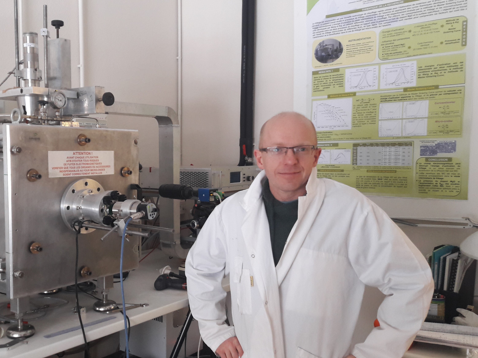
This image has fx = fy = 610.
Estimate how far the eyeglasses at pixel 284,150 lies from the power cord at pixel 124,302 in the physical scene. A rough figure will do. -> About 2 ft.
